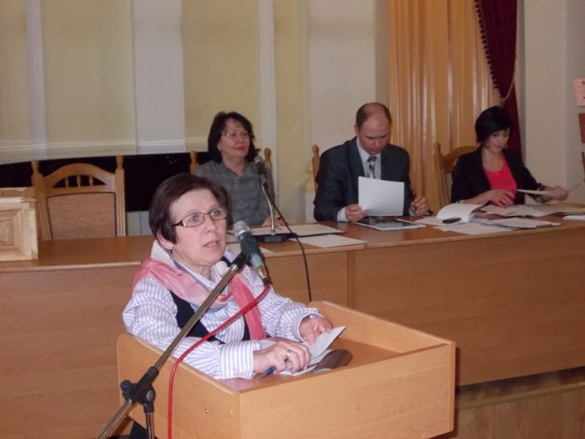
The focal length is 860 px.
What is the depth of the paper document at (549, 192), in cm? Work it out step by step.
Opposite edges: (516, 191), (582, 183)
Physical size ≈ 33.9 cm
Apparent size = √((582 − 516)² + (191 − 183)²) = 66 px
Depth = focal length × physical size ÷ apparent size = 860 × 33.9 ÷ 66 = 441.7 cm
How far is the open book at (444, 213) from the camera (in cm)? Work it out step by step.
Opposite edges: (415, 220), (473, 211)
Physical size ≈ 28.0 cm
Apparent size = √((473 − 415)² + (220 − 211)²) = 59 px
Depth = focal length × physical size ÷ apparent size = 860 × 28.0 ÷ 59 = 408.1 cm
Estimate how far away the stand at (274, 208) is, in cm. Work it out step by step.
Opposite edges: (261, 174), (291, 236)
Physical size ≈ 29.7 cm
Apparent size = √((291 − 261)² + (236 − 174)²) = 69 px
Depth = focal length × physical size ÷ apparent size = 860 × 29.7 ÷ 69 = 370.2 cm
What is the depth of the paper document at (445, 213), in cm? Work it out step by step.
Opposite edges: (415, 222), (481, 205)
Physical size ≈ 32.5 cm
Apparent size = √((481 − 415)² + (222 − 205)²) = 68 px
Depth = focal length × physical size ÷ apparent size = 860 × 32.5 ÷ 68 = 411.0 cm
